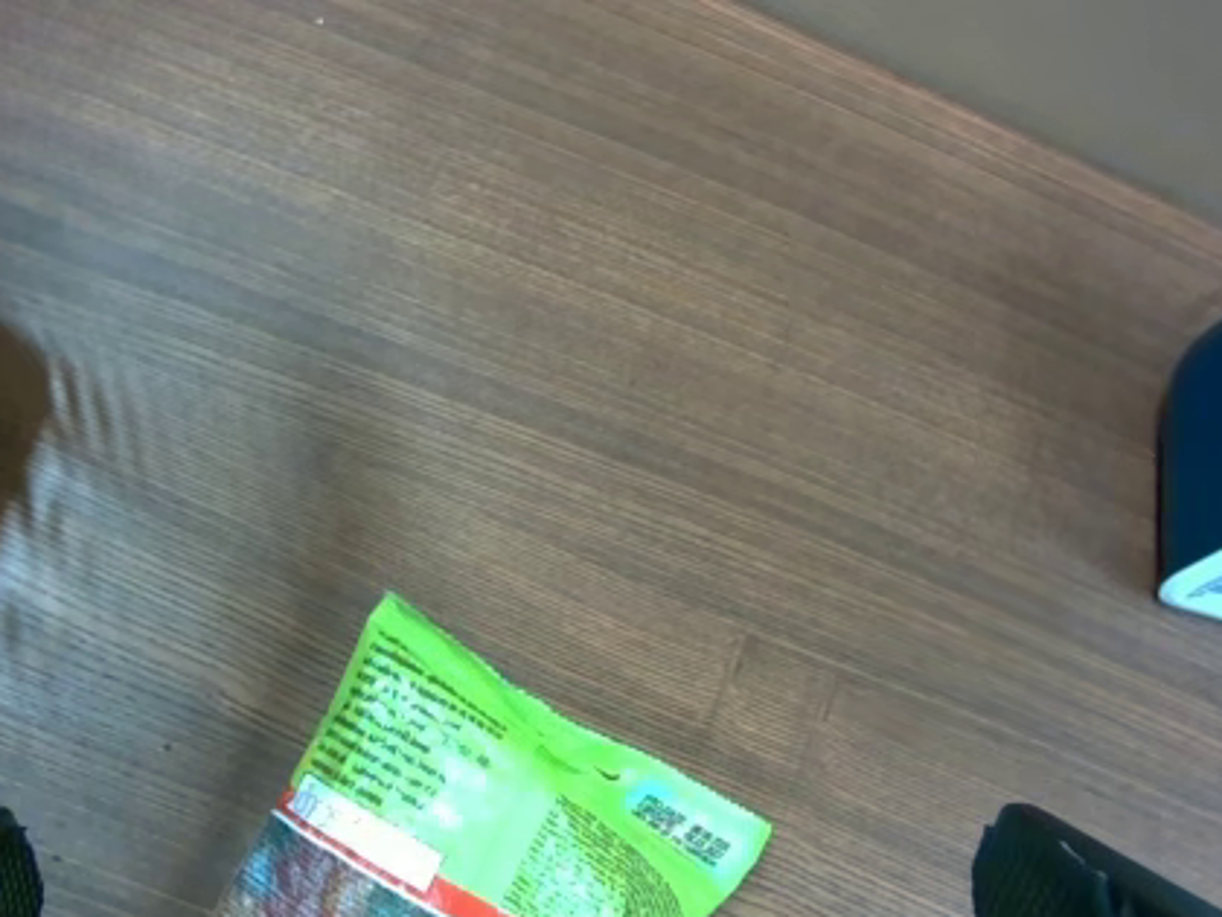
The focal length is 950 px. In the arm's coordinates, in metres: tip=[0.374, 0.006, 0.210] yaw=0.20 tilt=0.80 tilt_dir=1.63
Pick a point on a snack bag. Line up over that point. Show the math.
Snack bag: pixel (484, 871)
Spot straight below the gripper: (410, 855)
Error right in the image ≈ 0.021 m
Error up in the image ≈ -0.004 m
Image right, in the arm's axes = (cos(yaw), sin(yaw)) = (cos(0.20), sin(0.20)) = (0.980, 0.199)
Image up, in the arm's axes = (-sin(yaw), cos(yaw)) = (-0.199, 0.980)
Move = error right × image right + error up × image up = 0.021 × (0.980, 0.199) + (-0.004) × (-0.199, 0.980) = (0.021, 0.000) m
Goal = tip + move = (0.374, 0.006) + (0.021, 0.000) = (0.395, 0.006) m
Length of the move = √(0.021² + 0.000²) = 0.021 m
Already lined up (within 0.02 m)? 0.021 ≥ 0.02, so no
